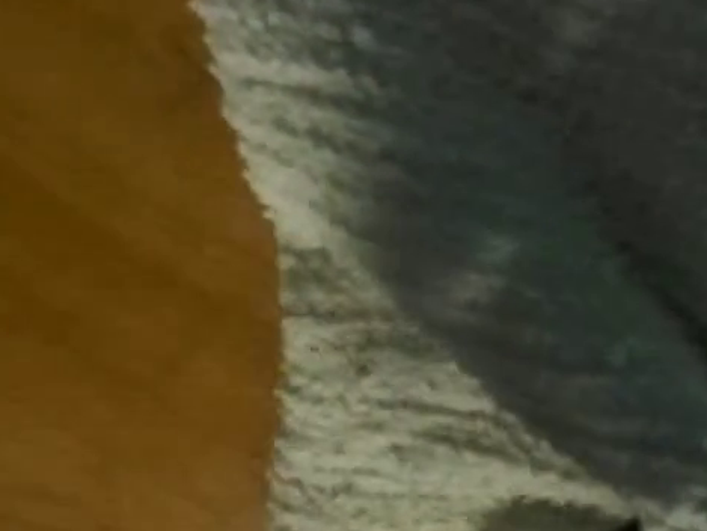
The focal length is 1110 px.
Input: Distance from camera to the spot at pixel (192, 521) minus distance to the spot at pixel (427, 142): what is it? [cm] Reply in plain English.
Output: The depth offset of the spot at pixel (192, 521) relative to the spot at pixel (427, 142) is 4.3 cm.
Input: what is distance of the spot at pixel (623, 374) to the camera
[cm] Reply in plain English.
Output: The spot at pixel (623, 374) is at a depth of 14.6 cm.
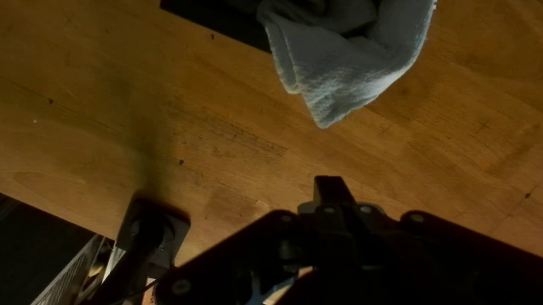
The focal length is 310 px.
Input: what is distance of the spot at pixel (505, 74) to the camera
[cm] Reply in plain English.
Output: The spot at pixel (505, 74) is at a depth of 30.3 cm.
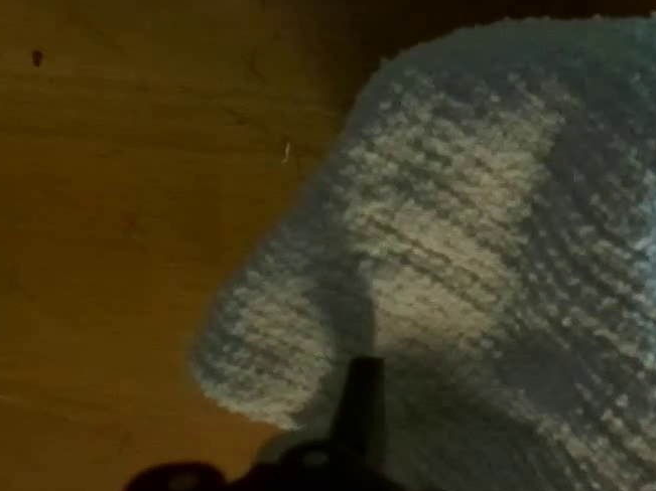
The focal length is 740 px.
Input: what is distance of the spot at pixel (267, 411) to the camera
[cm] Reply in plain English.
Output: The spot at pixel (267, 411) is at a depth of 17.0 cm.
